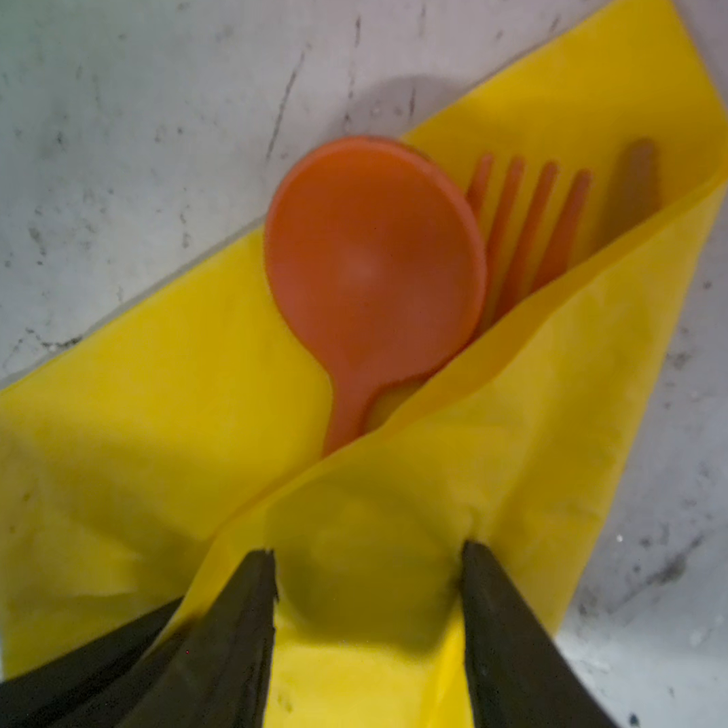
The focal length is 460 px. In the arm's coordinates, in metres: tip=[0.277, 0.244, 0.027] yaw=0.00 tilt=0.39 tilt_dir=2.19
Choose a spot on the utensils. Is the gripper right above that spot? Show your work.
Utensils: at (425, 253)
Going straight down, the gripper lands at: (357, 571)
Gap right in the image ≈ 0.013 m
Gap up in the image ≈ 0.061 m
Image right, in the arm's axes = (cos(yaw), sin(yaw)) = (cos(0.00), sin(0.00)) = (1.000, 0.000)
Image up, in the arm's axes = (-sin(yaw), cos(yaw)) = (0.000, 1.000)
Move = gap right * image right + gap up * image up = 0.013 * (1.000, 0.000) + 0.061 * (0.000, 1.000) = (0.013, 0.061) m
Goal = tip + move = (0.277, 0.244) + (0.013, 0.061) = (0.290, 0.305) m
Length of the move = sqrt(0.013^2 + 0.061^2) = 0.062 m
Lined up (within 0.02 m)? 0.062 >= 0.02, so no
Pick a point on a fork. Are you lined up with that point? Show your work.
Fork: at (530, 226)
Going straight down, the gripper lands at: (357, 571)
Gap right in the image ≈ 0.031 m
Gap up in the image ≈ 0.065 m
Image right, in the arm's axes = (cos(yaw), sin(yaw)) = (cos(0.00), sin(0.00)) = (1.000, 0.000)
Image up, in the arm's axes = (-sin(yaw), cos(yaw)) = (0.000, 1.000)
Move = gap right * image right + gap up * image up = 0.031 * (1.000, 0.000) + 0.065 * (0.000, 1.000) = (0.031, 0.065) m
Goal = tip + move = (0.277, 0.244) + (0.031, 0.065) = (0.308, 0.309) m
Length of the move = sqrt(0.031^2 + 0.065^2) = 0.072 m
Lined up (within 0.02 m)? 0.072 >= 0.02, so no
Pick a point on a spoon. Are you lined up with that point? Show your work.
Spoon: at (371, 269)
Going straight down, the gripper lands at: (357, 571)
Gap right in the image ≈ 0.004 m
Gap up in the image ≈ 0.058 m
Image right, in the arm's axes = (cos(yaw), sin(yaw)) = (cos(0.00), sin(0.00)) = (1.000, 0.000)
Image up, in the arm's axes = (-sin(yaw), cos(yaw)) = (0.000, 1.000)
Move = gap right * image right + gap up * image up = 0.004 * (1.000, 0.000) + 0.058 * (0.000, 1.000) = (0.004, 0.058) m
Goal = tip + move = (0.277, 0.244) + (0.004, 0.058) = (0.281, 0.302) m
Length of the move = sqrt(0.004^2 + 0.058^2) = 0.058 m
Lined up (within 0.02 m)? 0.058 >= 0.02, so no
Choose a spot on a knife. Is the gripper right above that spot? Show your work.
Knife: at (635, 175)
Going straight down, the gripper lands at: (357, 571)
Gap right in the image ≈ 0.048 m
Gap up in the image ≈ 0.073 m
Image right, in the arm's axes = (cos(yaw), sin(yaw)) = (cos(0.00), sin(0.00)) = (1.000, 0.000)
Image up, in the arm's axes = (-sin(yaw), cos(yaw)) = (0.000, 1.000)
Move = gap right * image right + gap up * image up = 0.048 * (1.000, 0.000) + 0.073 * (0.000, 1.000) = (0.048, 0.073) m
Goal = tip + move = (0.277, 0.244) + (0.048, 0.073) = (0.325, 0.317) m
Length of the move = sqrt(0.048^2 + 0.073^2) = 0.087 m
Lined up (within 0.02 m)? 0.087 >= 0.02, so no
